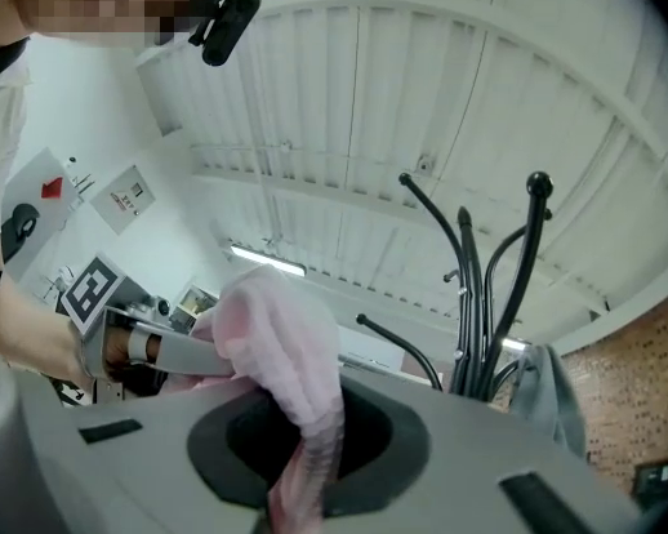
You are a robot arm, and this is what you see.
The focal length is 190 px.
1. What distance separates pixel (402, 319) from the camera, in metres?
3.062 m
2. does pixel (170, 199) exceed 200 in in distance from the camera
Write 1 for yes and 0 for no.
0
